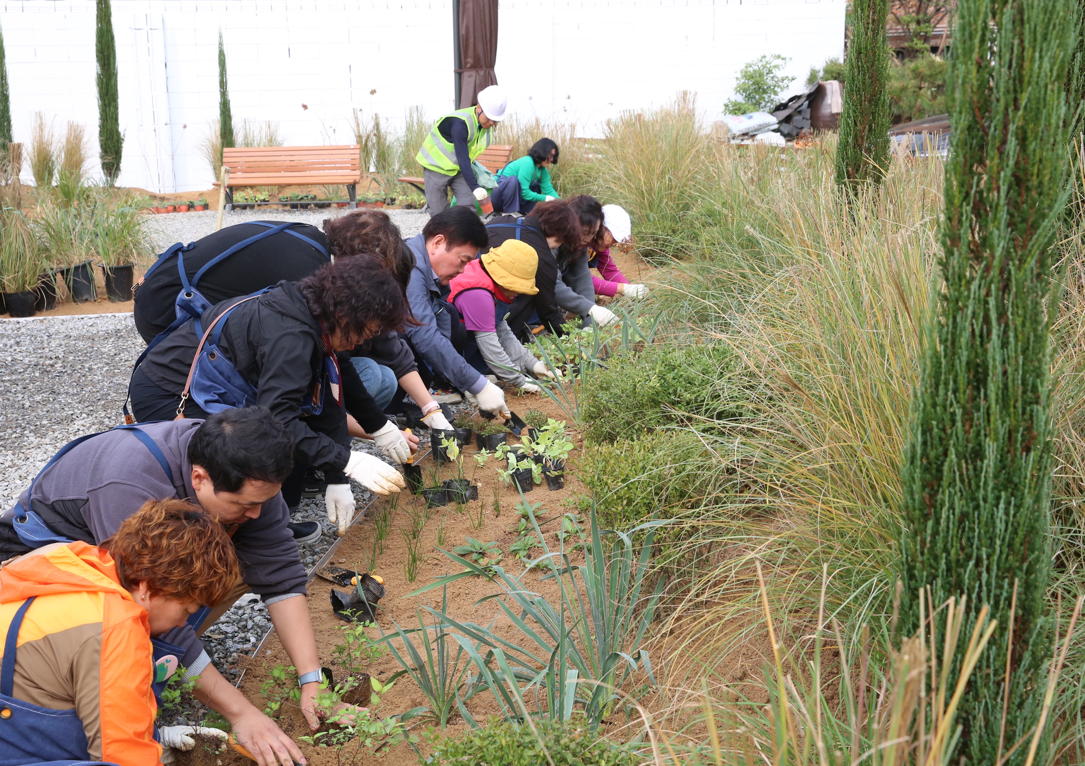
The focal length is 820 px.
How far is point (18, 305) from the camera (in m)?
6.805
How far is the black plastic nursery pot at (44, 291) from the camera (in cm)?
700.8
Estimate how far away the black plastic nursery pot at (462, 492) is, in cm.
339.6
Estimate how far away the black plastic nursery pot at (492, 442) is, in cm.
392.8
